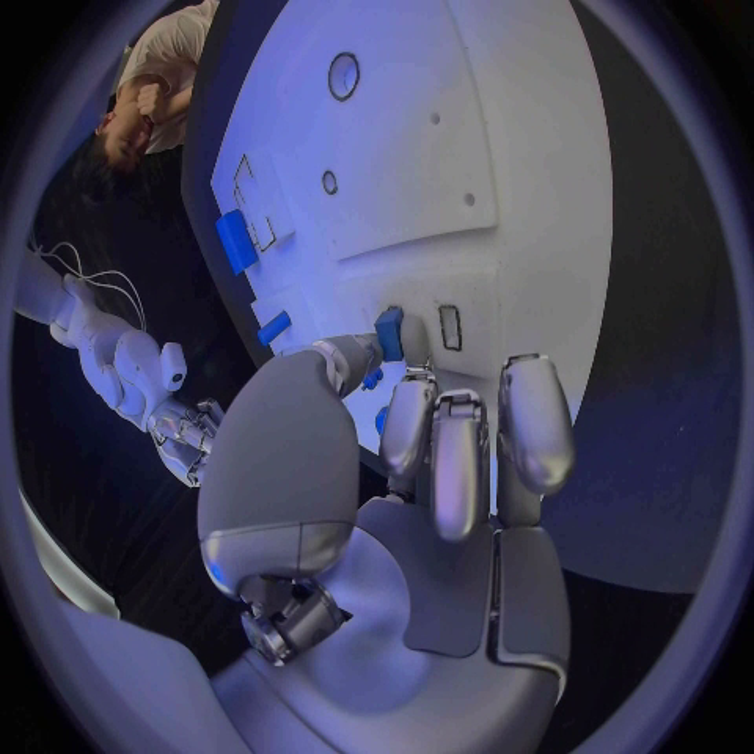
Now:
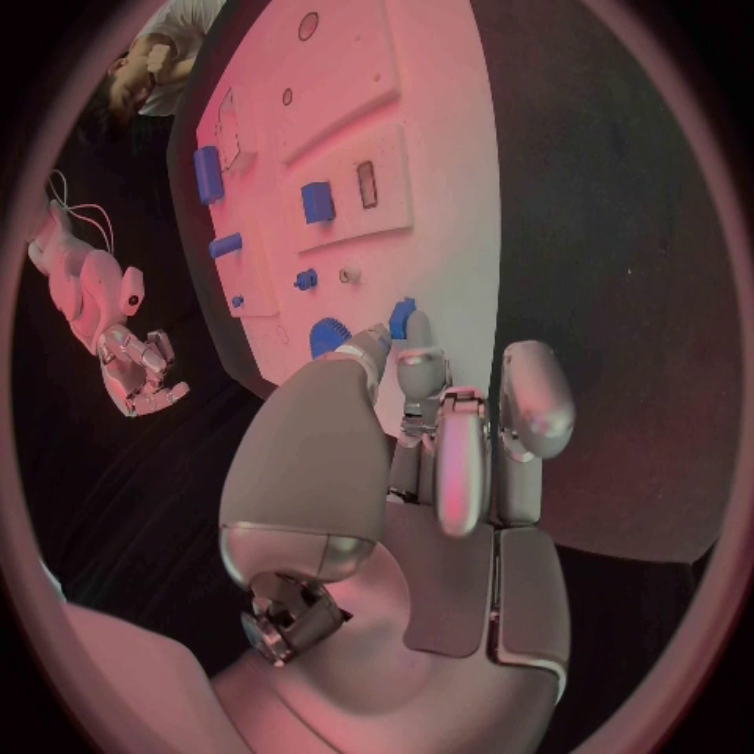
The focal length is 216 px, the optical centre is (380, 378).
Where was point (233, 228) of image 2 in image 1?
[278, 305]
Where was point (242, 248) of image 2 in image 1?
[292, 327]
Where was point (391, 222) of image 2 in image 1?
[476, 370]
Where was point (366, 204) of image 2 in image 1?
[448, 345]
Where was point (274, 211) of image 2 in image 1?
[327, 301]
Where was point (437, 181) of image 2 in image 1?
[529, 341]
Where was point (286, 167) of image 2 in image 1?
[339, 262]
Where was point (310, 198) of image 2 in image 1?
[386, 339]
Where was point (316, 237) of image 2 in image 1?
hidden
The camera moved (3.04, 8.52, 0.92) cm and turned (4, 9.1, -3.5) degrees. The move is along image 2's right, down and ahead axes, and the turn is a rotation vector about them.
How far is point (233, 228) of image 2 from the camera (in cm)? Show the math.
Match in image 1: (278, 305)
Lens distortion: too large to triangulate
Estimated depth ≈ 20.4 cm
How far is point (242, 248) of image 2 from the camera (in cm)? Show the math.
Match in image 1: (292, 327)
Lens distortion: too large to triangulate
Estimated depth ≈ 21.2 cm
